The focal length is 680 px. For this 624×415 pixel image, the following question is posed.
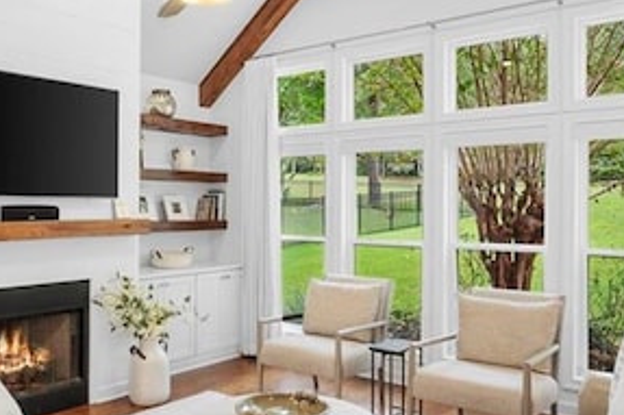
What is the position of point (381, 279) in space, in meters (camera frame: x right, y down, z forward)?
(0.52, 0.55, 5.38)

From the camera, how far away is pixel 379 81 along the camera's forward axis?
5.72m

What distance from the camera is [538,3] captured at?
480 centimetres

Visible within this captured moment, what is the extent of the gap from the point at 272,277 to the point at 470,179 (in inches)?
76.9

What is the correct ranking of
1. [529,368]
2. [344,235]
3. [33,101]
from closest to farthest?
[529,368]
[33,101]
[344,235]

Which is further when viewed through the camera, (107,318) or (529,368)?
(107,318)

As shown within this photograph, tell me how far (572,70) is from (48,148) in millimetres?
3578

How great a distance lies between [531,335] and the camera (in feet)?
13.4

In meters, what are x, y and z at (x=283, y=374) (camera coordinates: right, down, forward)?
(-0.25, 1.35, 5.63)

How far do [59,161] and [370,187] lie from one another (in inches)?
101

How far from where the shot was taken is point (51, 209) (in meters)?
4.41

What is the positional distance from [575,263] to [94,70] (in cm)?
358

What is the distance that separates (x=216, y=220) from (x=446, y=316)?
91.1 inches

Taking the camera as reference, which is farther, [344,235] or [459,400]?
[344,235]

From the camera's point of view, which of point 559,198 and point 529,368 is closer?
point 529,368

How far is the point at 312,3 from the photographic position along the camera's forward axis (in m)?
5.91

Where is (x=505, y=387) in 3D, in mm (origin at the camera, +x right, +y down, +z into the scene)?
(991, 926, 3675)

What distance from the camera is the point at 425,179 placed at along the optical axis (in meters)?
5.38

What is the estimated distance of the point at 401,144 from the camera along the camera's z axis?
217 inches

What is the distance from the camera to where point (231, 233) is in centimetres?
651

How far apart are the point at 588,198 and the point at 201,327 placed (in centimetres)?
325

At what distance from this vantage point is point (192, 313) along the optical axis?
5837 mm

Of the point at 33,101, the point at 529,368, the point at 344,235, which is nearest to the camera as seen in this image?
the point at 529,368
